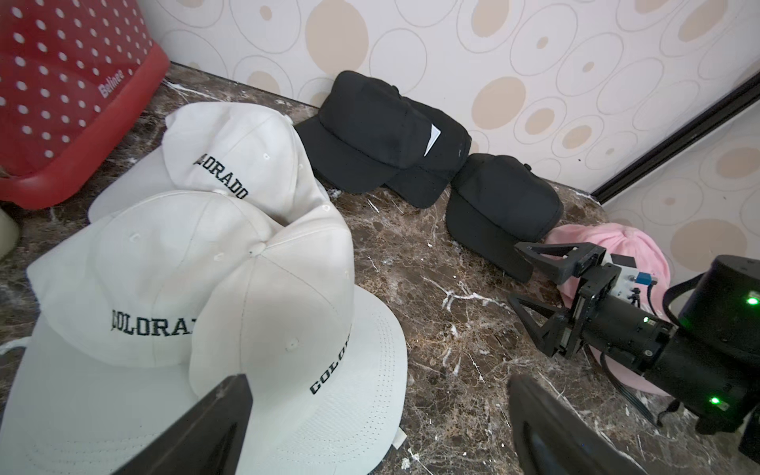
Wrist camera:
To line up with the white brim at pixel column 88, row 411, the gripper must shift left.
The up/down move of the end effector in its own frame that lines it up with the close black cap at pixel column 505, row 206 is 8 cm down.
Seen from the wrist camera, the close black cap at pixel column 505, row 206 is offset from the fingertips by 22 cm to the right.
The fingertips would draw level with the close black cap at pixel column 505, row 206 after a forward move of 37 cm.
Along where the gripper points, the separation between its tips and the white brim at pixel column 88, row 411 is 6 cm.
